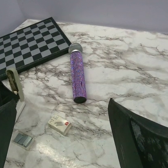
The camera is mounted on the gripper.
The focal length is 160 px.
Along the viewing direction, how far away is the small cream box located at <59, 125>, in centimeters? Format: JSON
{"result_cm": 39.9}
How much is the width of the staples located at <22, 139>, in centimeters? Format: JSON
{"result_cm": 3.0}
